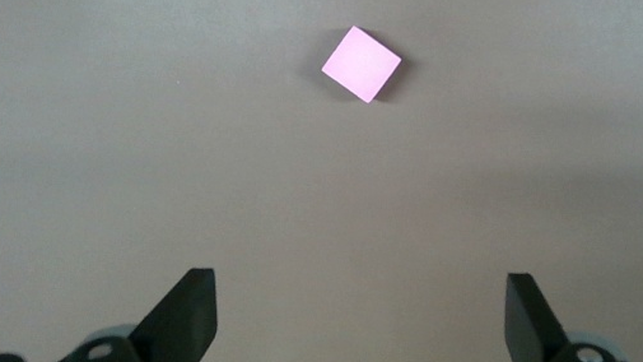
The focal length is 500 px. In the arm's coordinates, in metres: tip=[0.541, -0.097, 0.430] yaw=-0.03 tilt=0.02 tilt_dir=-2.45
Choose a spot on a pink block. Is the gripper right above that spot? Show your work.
Pink block: pixel (360, 65)
Spot straight below the gripper: (388, 128)
Error right in the picture ≈ -0.027 m
Error up in the picture ≈ 0.076 m
Picture right, in the arm's axes = (cos(yaw), sin(yaw)) = (cos(-0.03), sin(-0.03)) = (1.000, -0.030)
Picture up, in the arm's axes = (-sin(yaw), cos(yaw)) = (0.030, 1.000)
Move = error right × picture right + error up × picture up = -0.027 × (1.000, -0.030) + 0.076 × (0.030, 1.000) = (-0.025, 0.077) m
Goal = tip + move = (0.541, -0.097) + (-0.025, 0.077) = (0.516, -0.020) m
Length of the move = √((-0.025)² + 0.077²) = 0.081 m
Lined up (within 0.02 m)? 0.081 ≥ 0.02, so no
